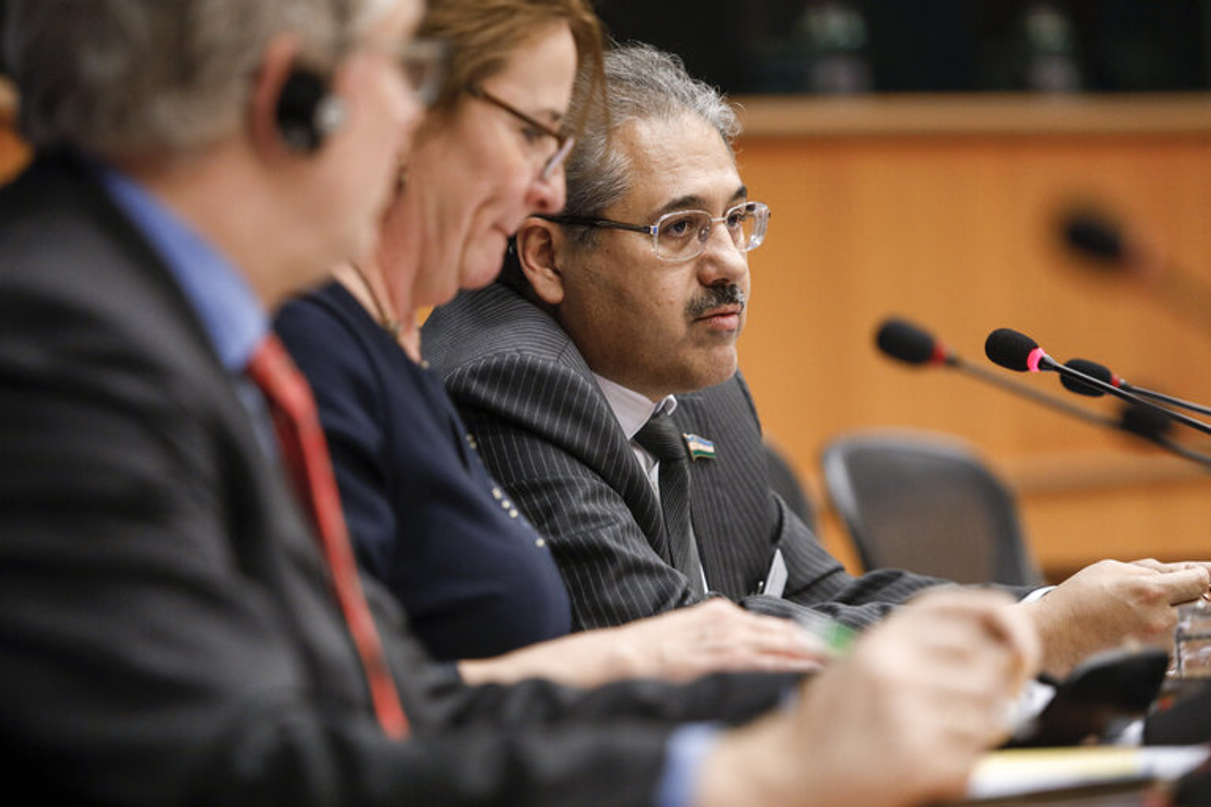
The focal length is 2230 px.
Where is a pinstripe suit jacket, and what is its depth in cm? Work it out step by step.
Pixel: (613, 490)
Edge pixels: (423, 334), (864, 623)
Span in the image = sqrt((864 - 423)^2 + (623 - 334)^2) = 527 px
Real span ≈ 42.9 cm
Depth = focal length * real span / span in the image = 2230 * 42.9 / 527 = 181.5 cm
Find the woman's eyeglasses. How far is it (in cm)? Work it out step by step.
Pixel: (536, 128)
Edge pixels: (471, 87), (566, 158)
Span in the image = sqrt((566 - 471)^2 + (158 - 87)^2) = 119 px
Real span ≈ 8.6 cm
Depth = focal length * real span / span in the image = 2230 * 8.6 / 119 = 161.2 cm
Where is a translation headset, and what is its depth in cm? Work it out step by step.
Pixel: (307, 111)
Edge pixels: (303, 68), (308, 153)
Span in the image = sqrt((308 - 303)^2 + (153 - 68)^2) = 85 px
Real span ≈ 4.7 cm
Depth = focal length * real span / span in the image = 2230 * 4.7 / 85 = 123.3 cm
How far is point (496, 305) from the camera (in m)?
1.95
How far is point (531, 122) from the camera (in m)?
1.57
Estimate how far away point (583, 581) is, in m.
1.73
